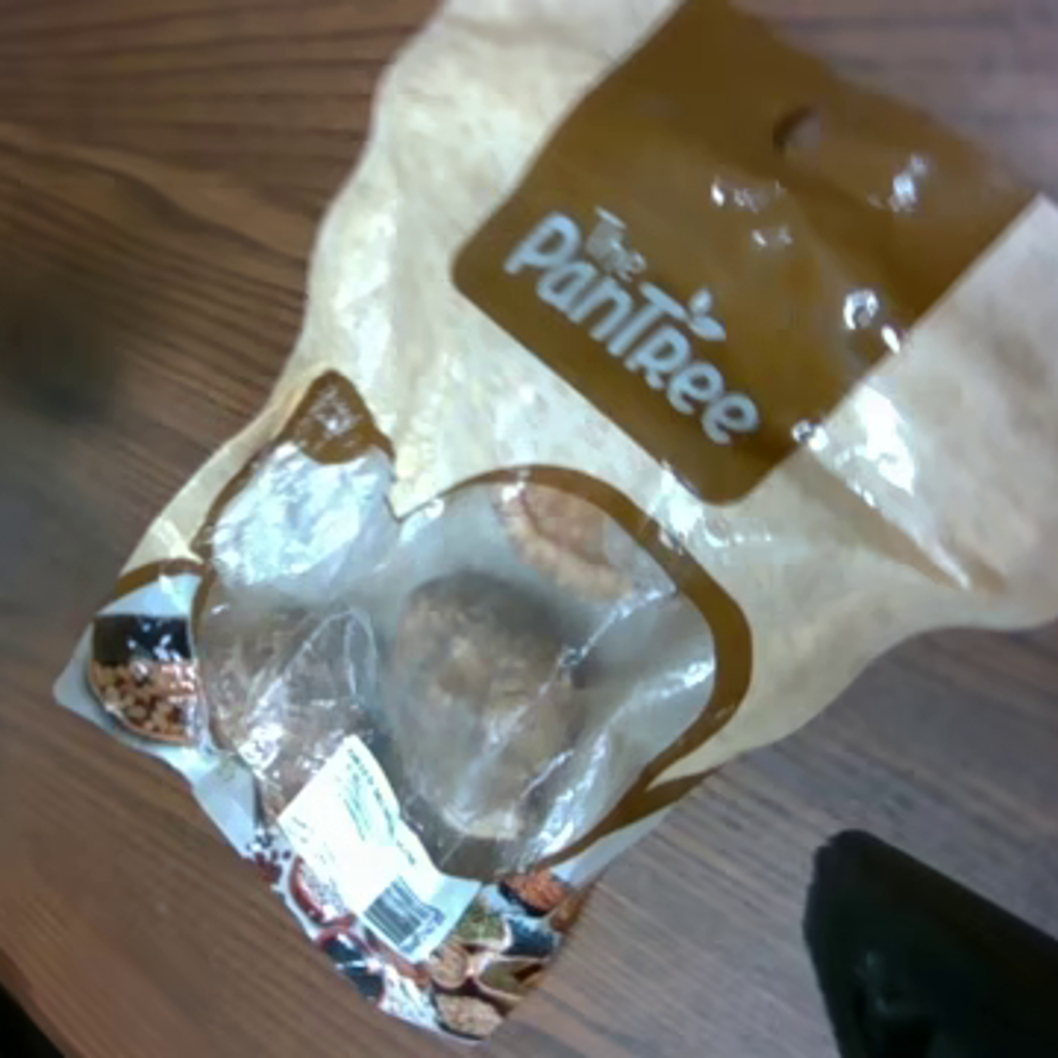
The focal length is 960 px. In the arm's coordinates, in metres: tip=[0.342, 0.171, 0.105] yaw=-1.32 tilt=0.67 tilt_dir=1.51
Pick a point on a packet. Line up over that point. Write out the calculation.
Packet: pixel (739, 407)
Where the gripper would land: (711, 627)
Gap right in the picture ~ 0.000 m
Gap up in the picture ~ 0.038 m
Picture right, in the arm's axes = (cos(yaw), sin(yaw)) = (cos(-1.32), sin(-1.32)) = (0.248, -0.969)
Picture up, in the arm's axes = (-sin(yaw), cos(yaw)) = (0.969, 0.248)
Move = gap right * picture right + gap up * picture up = 0.000 * (0.248, -0.969) + 0.038 * (0.969, 0.248) = (0.037, 0.009) m
Target = tip + move = (0.342, 0.171) + (0.037, 0.009) = (0.379, 0.180) m
Distance to move = sqrt(0.037**2 + 0.009**2) = 0.038 m
Lined up already (within 0.02 m)? 0.038 >= 0.02, so no
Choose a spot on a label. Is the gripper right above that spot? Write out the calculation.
Label: pixel (354, 841)
Where the gripper would land: (711, 627)
Gap right in the picture ~ -0.076 m
Gap up in the picture ~ -0.068 m
Picture right, in the arm's axes = (cos(yaw), sin(yaw)) = (cos(-1.32), sin(-1.32)) = (0.248, -0.969)
Picture up, in the arm's axes = (-sin(yaw), cos(yaw)) = (0.969, 0.248)
Move = gap right * picture right + gap up * picture up = -0.076 * (0.248, -0.969) + (-0.068) * (0.969, 0.248) = (-0.085, 0.057) m
Target = tip + move = (0.342, 0.171) + (-0.085, 0.057) = (0.257, 0.228) m
Distance to move = sqrt((-0.085)**2 + 0.057**2) = 0.102 m
Lined up (within 0.02 m)? 0.102 >= 0.02, so no
